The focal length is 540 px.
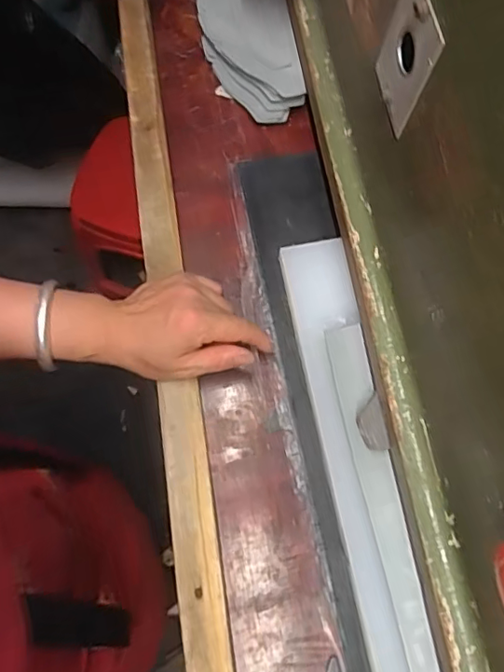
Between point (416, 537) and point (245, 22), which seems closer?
point (416, 537)

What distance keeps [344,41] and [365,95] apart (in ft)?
0.243

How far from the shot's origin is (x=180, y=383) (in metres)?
0.442

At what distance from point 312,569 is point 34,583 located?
20.6cm

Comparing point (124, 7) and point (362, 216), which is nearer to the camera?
point (362, 216)

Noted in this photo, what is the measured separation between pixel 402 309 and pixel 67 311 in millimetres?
249

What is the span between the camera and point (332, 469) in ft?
1.447

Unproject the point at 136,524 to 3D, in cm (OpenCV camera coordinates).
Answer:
(-15.8, 24.5, 82.4)

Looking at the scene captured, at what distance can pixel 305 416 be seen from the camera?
455mm

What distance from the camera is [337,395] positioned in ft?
1.473

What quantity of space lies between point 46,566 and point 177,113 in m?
0.417

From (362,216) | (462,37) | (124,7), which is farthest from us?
(124,7)

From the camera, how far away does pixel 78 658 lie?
0.505 meters

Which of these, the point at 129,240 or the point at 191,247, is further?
the point at 129,240

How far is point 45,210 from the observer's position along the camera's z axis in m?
1.361

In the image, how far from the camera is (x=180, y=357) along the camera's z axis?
414 millimetres

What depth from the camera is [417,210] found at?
1.117 feet

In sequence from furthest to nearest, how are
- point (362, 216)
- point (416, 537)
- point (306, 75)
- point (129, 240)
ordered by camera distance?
point (129, 240) > point (306, 75) > point (362, 216) > point (416, 537)

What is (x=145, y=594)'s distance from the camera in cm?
75.5

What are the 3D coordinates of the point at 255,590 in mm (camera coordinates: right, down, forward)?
(4, 175, 435)

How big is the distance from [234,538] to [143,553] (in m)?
0.403

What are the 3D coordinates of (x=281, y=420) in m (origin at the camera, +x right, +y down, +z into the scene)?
(0.026, 0.061, 0.458)

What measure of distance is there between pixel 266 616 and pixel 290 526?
0.060m
